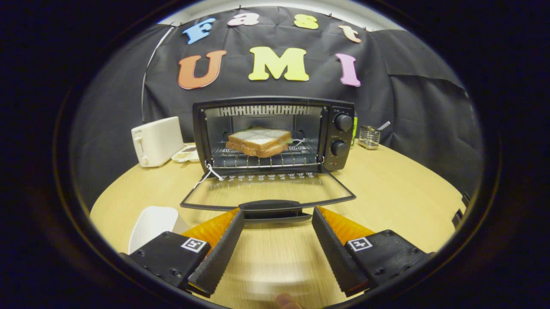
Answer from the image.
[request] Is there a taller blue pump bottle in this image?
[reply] No
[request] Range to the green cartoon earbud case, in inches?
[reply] Not visible
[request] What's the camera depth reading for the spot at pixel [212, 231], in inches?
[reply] 3.5
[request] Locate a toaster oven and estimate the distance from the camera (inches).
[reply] [339, 134], 10.6 inches
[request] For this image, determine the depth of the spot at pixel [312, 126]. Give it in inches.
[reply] 12.8
